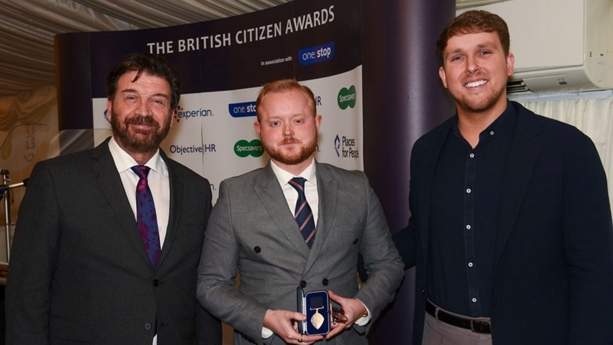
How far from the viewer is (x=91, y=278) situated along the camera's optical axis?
2133mm

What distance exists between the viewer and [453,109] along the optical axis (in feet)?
11.8

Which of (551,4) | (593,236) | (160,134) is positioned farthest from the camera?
(551,4)

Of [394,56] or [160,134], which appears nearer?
[160,134]

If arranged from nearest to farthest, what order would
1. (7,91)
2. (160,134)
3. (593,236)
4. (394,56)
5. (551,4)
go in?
(593,236), (160,134), (394,56), (551,4), (7,91)

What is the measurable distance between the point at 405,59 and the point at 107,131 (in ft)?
11.0

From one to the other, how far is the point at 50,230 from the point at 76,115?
4055mm

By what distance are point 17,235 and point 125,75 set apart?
0.80 metres

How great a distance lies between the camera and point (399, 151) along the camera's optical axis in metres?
3.56

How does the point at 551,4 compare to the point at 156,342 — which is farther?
the point at 551,4

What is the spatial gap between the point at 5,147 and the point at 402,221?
138 inches

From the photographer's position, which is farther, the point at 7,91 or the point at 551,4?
the point at 7,91

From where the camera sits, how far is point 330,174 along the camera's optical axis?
237 centimetres

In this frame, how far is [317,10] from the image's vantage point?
4.46m

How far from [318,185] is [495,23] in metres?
1.00

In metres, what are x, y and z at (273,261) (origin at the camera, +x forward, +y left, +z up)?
(2.16, 0.13, -0.36)

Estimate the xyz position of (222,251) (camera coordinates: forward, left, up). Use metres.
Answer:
(2.20, 0.35, -0.32)

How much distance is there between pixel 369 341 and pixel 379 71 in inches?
73.5

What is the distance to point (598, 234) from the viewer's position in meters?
2.00

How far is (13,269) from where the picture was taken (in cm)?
212

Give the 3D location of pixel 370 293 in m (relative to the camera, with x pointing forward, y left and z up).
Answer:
(2.19, -0.26, -0.49)

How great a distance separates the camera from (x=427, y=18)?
136 inches

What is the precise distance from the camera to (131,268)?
2.16m
